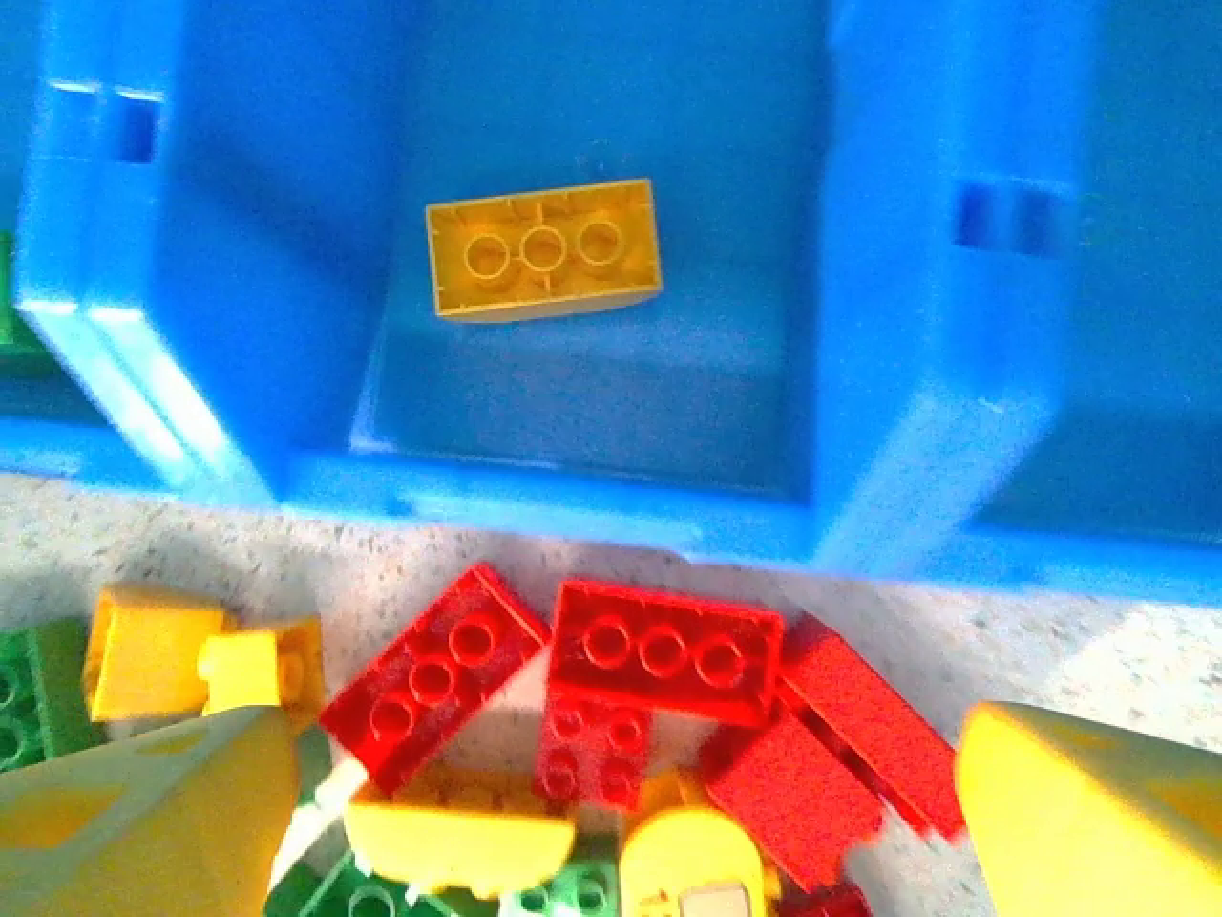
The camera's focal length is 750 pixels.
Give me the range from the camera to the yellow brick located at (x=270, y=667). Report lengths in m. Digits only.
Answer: 0.204
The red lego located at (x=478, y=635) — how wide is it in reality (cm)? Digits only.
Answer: 3.1
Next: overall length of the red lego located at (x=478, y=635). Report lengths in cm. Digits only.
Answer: 6.6
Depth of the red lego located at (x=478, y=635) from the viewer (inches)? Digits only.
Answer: 8.5
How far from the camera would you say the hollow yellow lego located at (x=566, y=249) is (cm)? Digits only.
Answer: 20.8
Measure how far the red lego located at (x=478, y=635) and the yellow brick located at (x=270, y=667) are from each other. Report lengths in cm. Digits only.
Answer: 5.7
